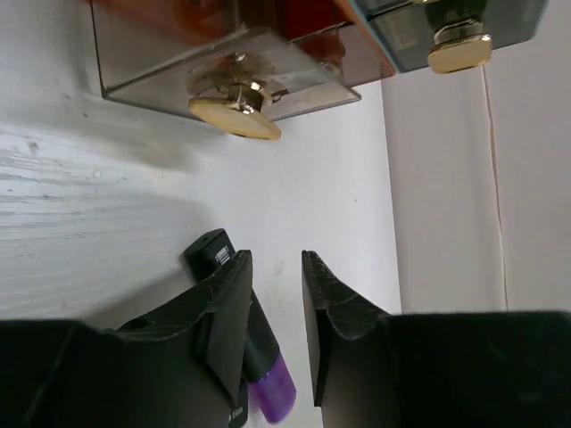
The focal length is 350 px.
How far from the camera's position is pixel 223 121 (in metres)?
0.132

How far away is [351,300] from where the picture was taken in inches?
3.50

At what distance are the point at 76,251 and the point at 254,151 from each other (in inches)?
4.74

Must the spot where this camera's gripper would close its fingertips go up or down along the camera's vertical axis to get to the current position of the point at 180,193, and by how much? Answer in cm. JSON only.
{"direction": "up", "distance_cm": 2.8}

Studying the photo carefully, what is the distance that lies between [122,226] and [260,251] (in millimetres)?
92

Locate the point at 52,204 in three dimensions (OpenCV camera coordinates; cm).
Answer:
(-7.2, -0.4, 10.6)

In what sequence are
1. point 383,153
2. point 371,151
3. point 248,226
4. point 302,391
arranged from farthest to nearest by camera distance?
point 383,153 > point 371,151 > point 302,391 > point 248,226

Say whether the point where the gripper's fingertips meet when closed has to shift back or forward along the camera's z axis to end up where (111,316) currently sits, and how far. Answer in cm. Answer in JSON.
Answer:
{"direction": "back", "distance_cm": 3.0}

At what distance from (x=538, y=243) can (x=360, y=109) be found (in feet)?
0.973

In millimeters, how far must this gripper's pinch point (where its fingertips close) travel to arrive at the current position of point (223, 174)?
57

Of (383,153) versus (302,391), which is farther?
(383,153)

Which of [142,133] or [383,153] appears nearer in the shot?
[142,133]

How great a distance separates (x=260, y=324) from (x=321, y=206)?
14.0 cm

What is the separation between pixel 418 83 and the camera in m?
0.525

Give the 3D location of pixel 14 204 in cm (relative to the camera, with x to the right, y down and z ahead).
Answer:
(-7.7, -0.4, 9.7)

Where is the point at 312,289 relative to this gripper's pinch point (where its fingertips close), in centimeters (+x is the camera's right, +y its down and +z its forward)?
(1.3, 0.3, -5.2)

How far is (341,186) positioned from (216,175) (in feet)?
0.603

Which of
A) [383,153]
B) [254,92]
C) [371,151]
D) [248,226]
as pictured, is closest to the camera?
[254,92]

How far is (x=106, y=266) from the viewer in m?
0.120

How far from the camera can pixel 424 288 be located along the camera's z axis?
51.9 cm

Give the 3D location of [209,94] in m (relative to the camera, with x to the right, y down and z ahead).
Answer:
(-0.028, -0.044, 0.123)

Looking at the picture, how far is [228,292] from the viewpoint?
9.7cm

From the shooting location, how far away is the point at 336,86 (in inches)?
5.10

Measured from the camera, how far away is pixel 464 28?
15.7 cm

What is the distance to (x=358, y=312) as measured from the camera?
0.261 feet

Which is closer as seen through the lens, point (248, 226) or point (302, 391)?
point (248, 226)

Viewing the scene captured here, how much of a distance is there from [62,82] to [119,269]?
65 mm
